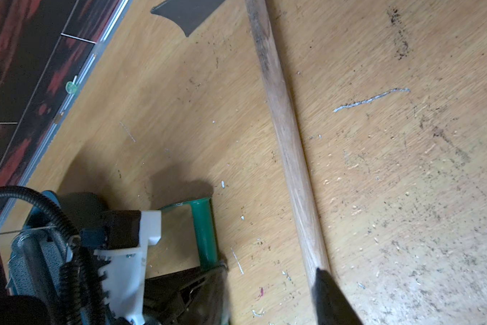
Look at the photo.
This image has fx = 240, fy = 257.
Seen from the camera, does reaching the grey speckled blade at 190,7 from its left put the hand between the wooden handle at 314,256 and the grey speckled blade at 190,7?
Answer: No
If every pixel's x is replaced by image width minus x, does the grey speckled blade at 190,7 then sit to the left or right of the wooden handle at 314,256?
Answer: Right
